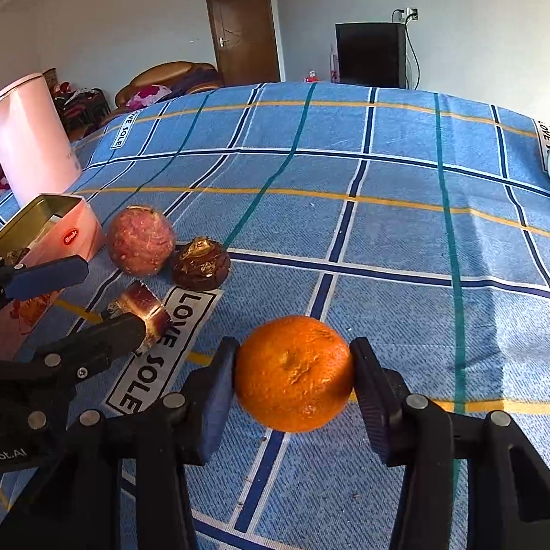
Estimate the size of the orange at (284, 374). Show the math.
Physical size ≈ 4.3 cm
Edge pixels: (234, 374), (353, 374)
Size in the image = 353 − 234 = 119 px
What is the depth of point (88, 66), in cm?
256.0
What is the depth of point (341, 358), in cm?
10.1
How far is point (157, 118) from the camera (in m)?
0.377
